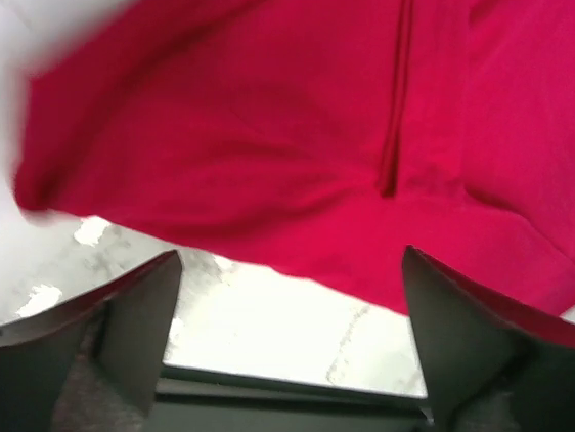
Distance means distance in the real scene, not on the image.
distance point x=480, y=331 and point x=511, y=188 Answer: 27.1 cm
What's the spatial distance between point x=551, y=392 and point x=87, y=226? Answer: 18.0 cm
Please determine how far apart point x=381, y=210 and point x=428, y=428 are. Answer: 41.9 cm
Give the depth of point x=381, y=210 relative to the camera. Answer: 25.6 cm
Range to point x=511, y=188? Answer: 31.5 cm
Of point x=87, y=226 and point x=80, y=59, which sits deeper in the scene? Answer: Point x=87, y=226
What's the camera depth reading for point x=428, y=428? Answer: 53.3 cm
